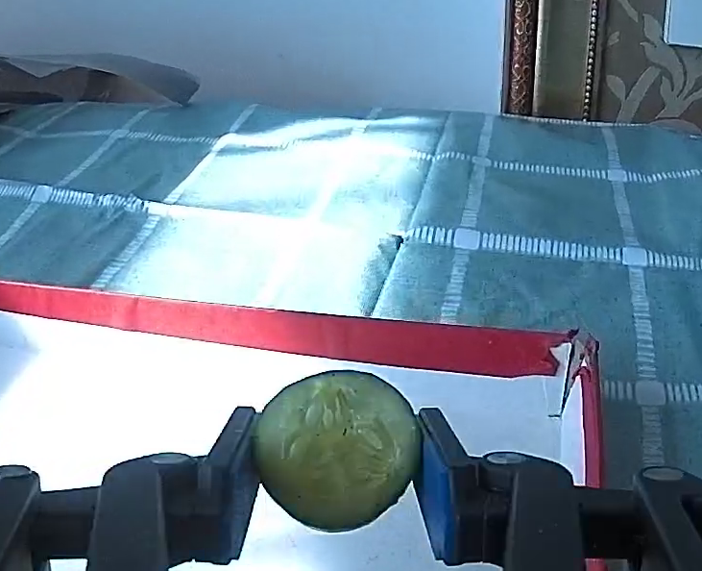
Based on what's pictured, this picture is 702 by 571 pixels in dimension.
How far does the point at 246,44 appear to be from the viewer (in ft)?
2.22

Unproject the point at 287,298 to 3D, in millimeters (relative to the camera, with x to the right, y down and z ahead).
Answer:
(-30, 6, 345)

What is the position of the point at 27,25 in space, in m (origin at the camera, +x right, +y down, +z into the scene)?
(-0.367, -0.292, 0.718)

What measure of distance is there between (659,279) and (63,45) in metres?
0.66

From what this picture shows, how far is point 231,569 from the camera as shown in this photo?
0.22 metres

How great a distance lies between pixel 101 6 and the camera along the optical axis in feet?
2.26

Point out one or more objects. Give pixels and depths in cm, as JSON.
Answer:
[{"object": "red-rimmed white box", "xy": [171, 308], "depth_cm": 28.5}]

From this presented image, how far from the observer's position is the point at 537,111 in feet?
1.87

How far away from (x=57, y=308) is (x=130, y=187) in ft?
0.55

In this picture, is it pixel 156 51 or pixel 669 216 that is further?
pixel 156 51

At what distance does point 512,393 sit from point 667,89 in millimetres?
404

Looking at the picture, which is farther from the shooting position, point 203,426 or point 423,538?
point 203,426

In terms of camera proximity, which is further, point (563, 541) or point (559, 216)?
point (559, 216)

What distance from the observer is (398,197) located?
0.43 meters

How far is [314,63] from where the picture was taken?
2.200ft

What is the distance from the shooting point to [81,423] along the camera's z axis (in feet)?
0.88

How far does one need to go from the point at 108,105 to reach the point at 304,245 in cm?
31.4

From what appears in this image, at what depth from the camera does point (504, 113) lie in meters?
0.57
